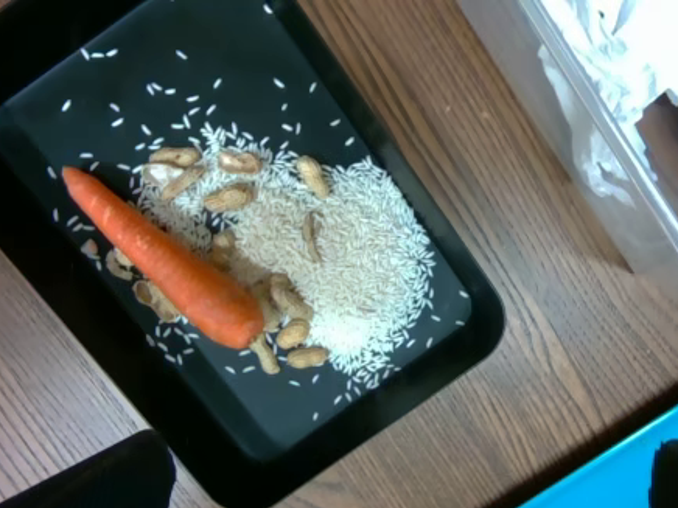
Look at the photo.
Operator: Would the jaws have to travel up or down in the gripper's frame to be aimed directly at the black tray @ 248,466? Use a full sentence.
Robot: To aim directly at the black tray @ 248,466, the end effector must shift, in its own frame, down.
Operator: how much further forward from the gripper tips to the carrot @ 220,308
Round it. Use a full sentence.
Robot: The axial distance from the jaws to the carrot @ 220,308 is 16 cm.
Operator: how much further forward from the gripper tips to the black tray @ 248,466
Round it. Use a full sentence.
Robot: The axial distance from the jaws to the black tray @ 248,466 is 15 cm.
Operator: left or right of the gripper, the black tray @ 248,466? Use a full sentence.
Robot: Compared with the jaws, the black tray @ 248,466 is off to the left.
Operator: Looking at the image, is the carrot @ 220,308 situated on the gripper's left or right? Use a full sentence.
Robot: Compared with the jaws, the carrot @ 220,308 is off to the left.
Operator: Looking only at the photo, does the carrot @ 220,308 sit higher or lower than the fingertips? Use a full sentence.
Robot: The carrot @ 220,308 is higher in the photo.
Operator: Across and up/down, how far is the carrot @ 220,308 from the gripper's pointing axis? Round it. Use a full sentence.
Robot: The sideways and vertical offset from the gripper's axis to the carrot @ 220,308 is 10 cm to the left and 6 cm down.
